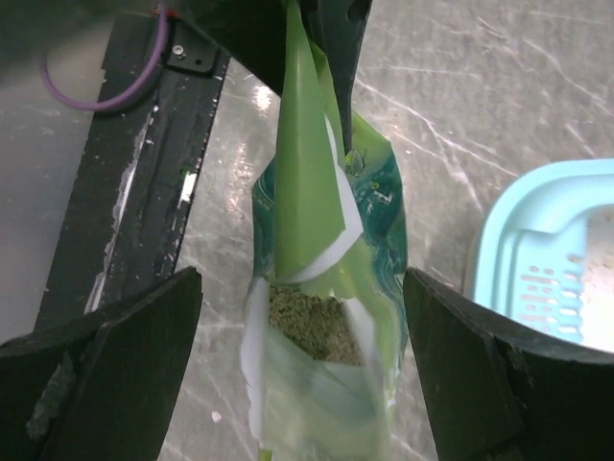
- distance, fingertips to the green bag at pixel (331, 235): 60 millimeters
